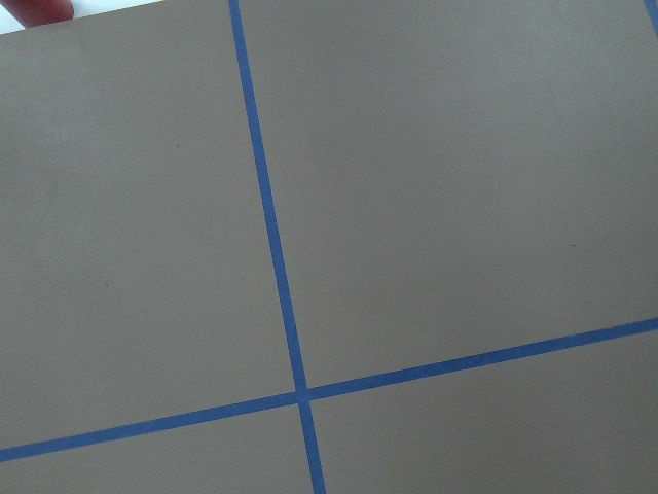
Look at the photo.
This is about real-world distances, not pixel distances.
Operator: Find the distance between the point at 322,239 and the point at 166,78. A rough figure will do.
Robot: 0.22 m
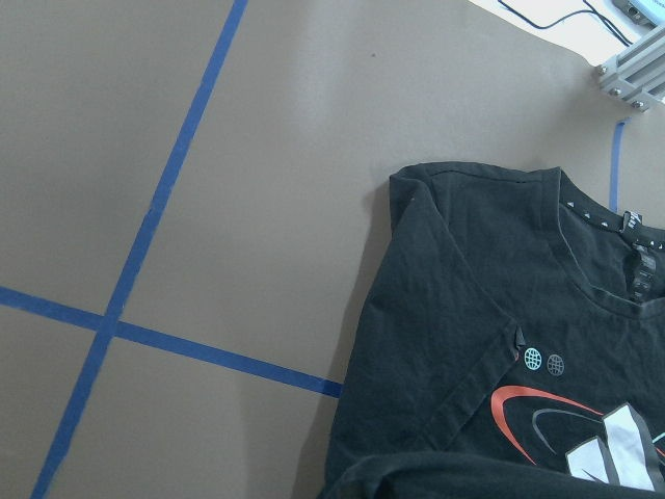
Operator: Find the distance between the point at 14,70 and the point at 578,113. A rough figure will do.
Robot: 0.50 m
